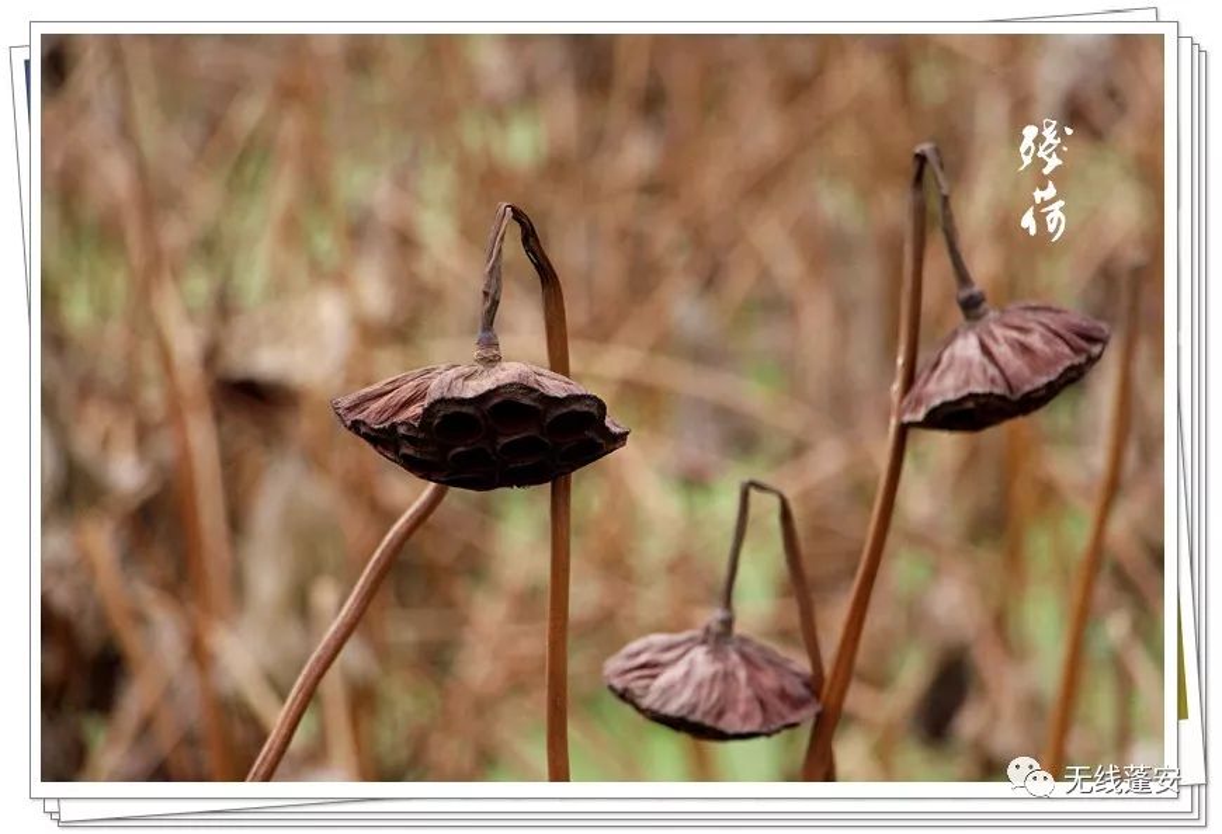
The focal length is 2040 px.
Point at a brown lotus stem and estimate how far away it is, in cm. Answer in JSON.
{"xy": [887, 487], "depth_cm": 72.3}
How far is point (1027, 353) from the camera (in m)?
0.710
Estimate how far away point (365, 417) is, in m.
0.650
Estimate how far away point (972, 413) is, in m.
0.708
